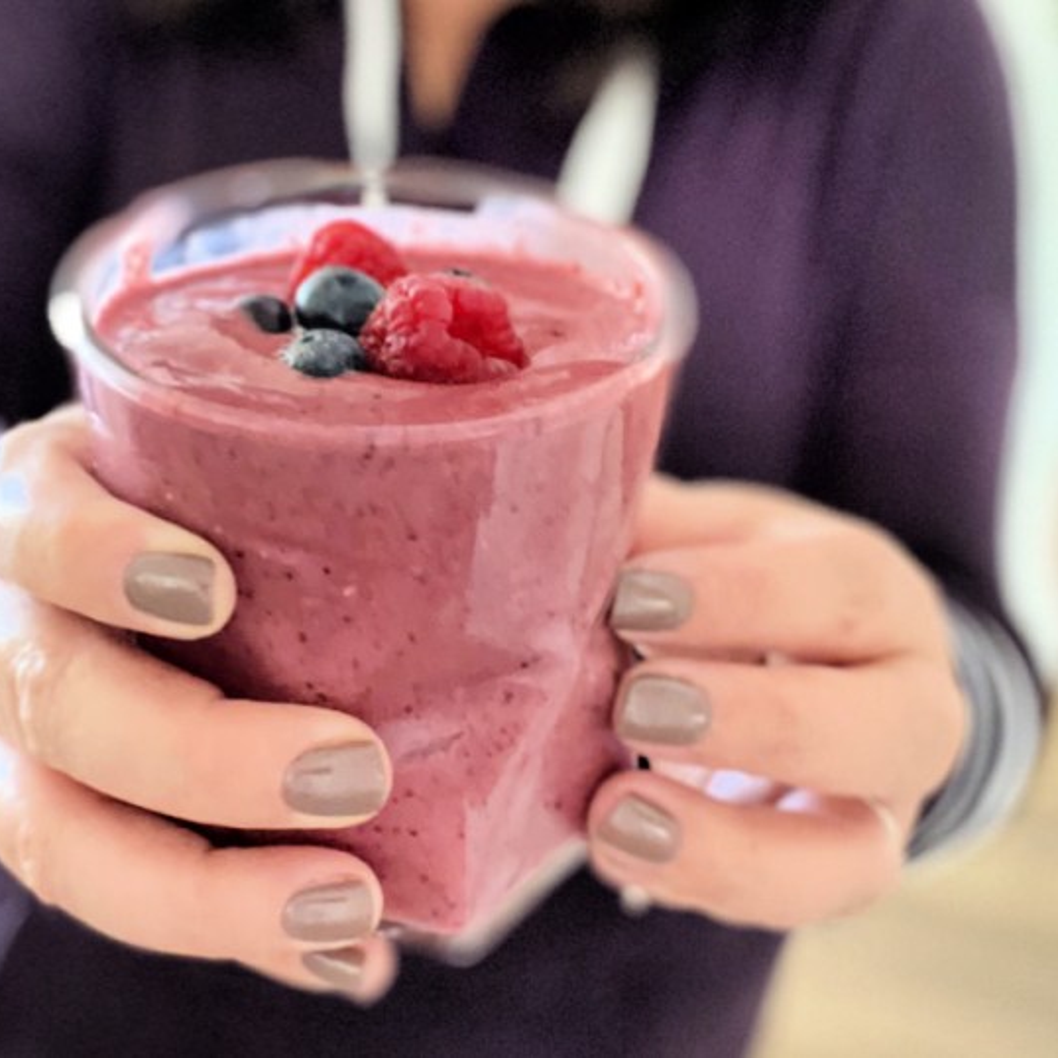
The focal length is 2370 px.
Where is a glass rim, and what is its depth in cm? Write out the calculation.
Pixel: (349, 189)
Opposite edges: (58, 262), (693, 288)
Size in pixels = √((693 - 58)² + (288 - 262)²) = 636 px
Real size ≈ 10.0 cm
Depth = focal length × real size / size in pixels = 2370 × 10.0 / 636 = 37.3 cm
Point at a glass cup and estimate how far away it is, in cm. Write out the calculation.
Pixel: (406, 524)
Opposite edges: (274, 168), (539, 893)
Size in pixels = √((539 - 274)² + (893 - 168)²) = 772 px
Real size ≈ 10.5 cm
Depth = focal length × real size / size in pixels = 2370 × 10.5 / 772 = 32.2 cm
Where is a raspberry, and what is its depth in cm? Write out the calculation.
Pixel: (443, 331)
Opposite edges: (366, 325), (526, 347)
Size in pixels = √((526 - 366)² + (347 - 325)²) = 162 px
Real size ≈ 2.1 cm
Depth = focal length × real size / size in pixels = 2370 × 2.1 / 162 = 30.7 cm
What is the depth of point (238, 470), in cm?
30.8
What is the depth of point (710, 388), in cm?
43.8
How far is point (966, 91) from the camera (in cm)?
43.0
